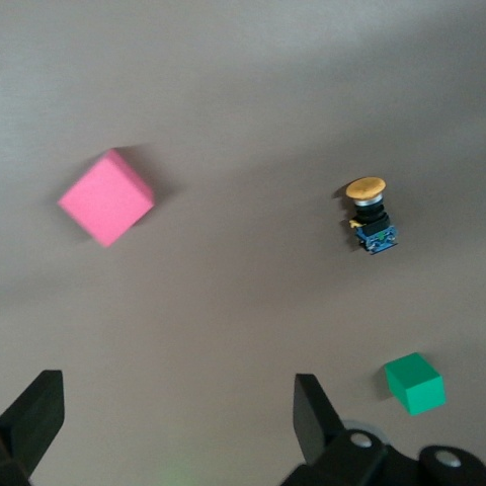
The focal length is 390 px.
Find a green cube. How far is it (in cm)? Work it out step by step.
Pixel: (415, 382)
Edges: (392, 392), (438, 374)
Apparent size = √((438 − 392)² + (392 − 374)²) = 49 px
Physical size ≈ 6.5 cm
Depth = focal length × physical size / apparent size = 390 × 6.5 / 49 = 51.7 cm
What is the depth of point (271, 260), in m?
0.457
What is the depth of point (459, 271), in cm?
49.7
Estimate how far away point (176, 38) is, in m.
0.360
